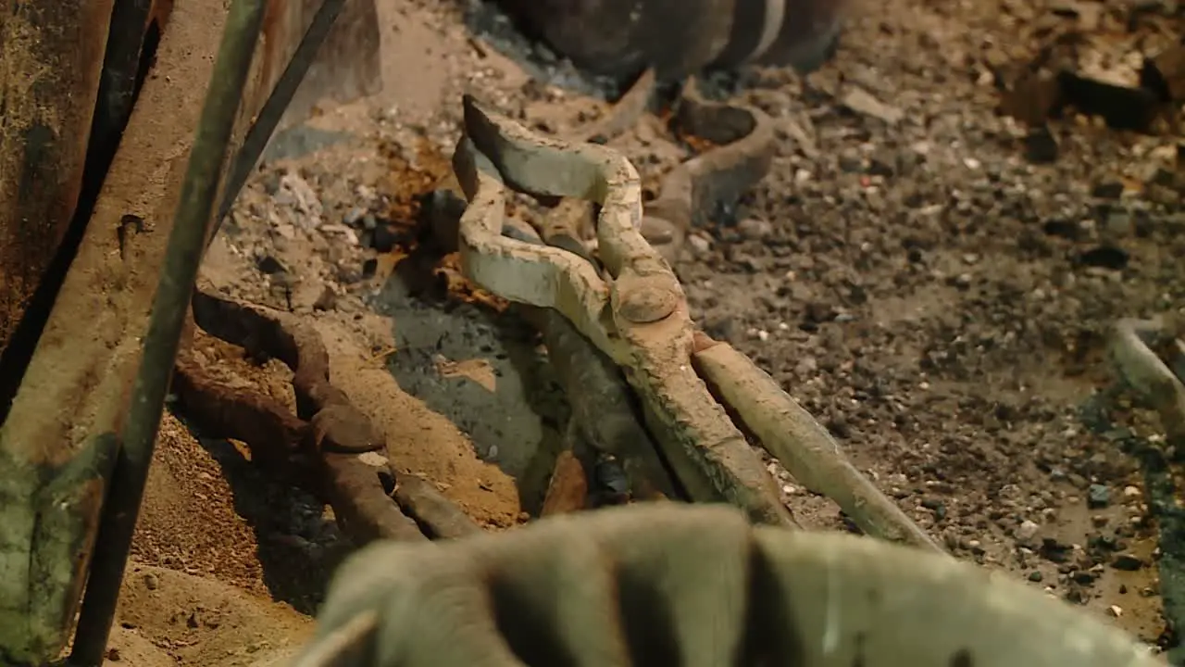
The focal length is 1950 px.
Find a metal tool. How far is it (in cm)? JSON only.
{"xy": [648, 329], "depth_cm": 83.5}
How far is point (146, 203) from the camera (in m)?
0.754
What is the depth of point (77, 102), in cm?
74.0
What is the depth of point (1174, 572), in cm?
87.6
